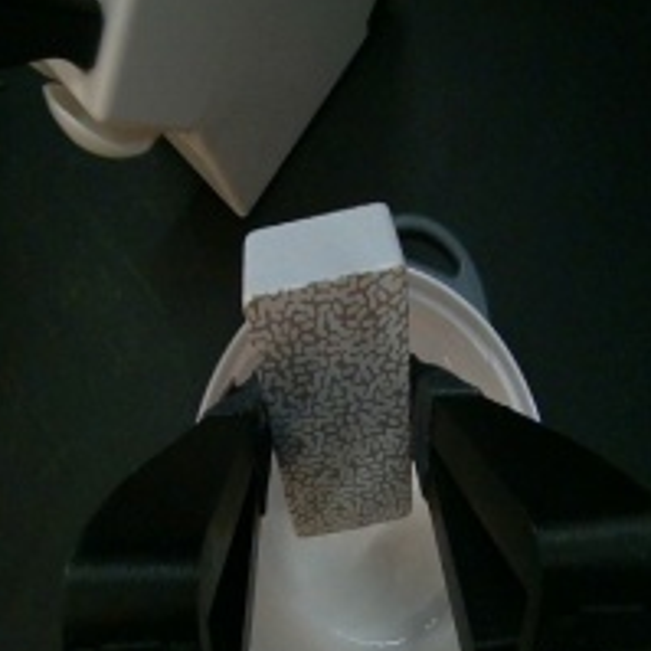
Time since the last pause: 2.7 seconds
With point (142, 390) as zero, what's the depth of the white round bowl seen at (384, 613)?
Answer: About -38 millimeters.
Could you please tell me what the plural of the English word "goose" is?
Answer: The plural of "goose" is "geese".
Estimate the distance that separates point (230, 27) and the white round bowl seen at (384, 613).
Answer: Somewhere around 156 millimeters.
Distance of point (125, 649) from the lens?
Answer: 70 millimeters.
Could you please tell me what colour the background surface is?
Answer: Very dark, almost black
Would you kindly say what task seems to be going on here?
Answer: A gripper seems to be putting a patterned block into a white bowl, or lifting it out.
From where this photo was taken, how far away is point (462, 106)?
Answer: It's 221 millimeters away.
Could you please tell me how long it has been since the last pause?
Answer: 2.7 seconds
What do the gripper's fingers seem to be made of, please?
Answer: They seem to be made of plastic.
